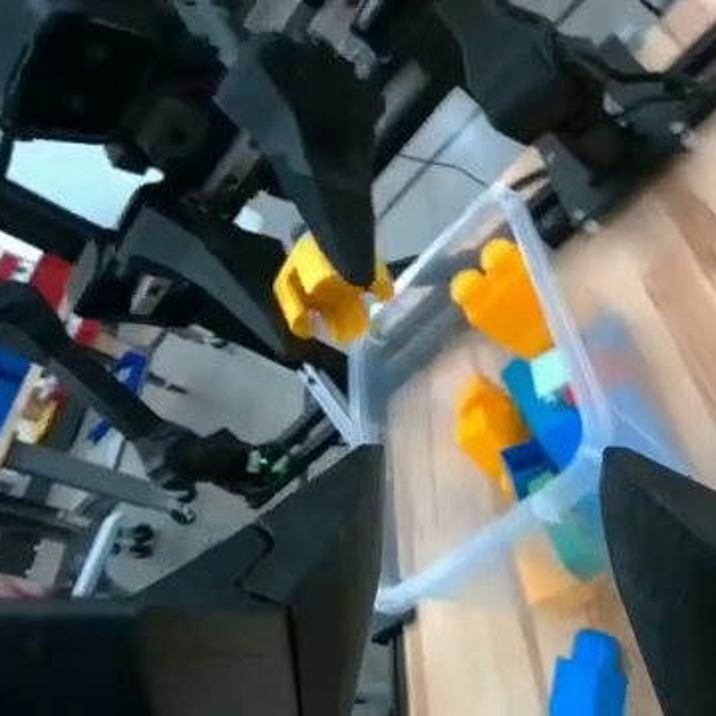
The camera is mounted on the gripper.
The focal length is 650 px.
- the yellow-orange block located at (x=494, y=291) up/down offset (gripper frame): 62 millimetres down
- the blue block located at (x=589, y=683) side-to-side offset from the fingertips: 81 millimetres right
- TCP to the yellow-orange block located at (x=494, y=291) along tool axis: 362 millimetres
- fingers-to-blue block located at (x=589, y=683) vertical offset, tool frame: 254 millimetres down
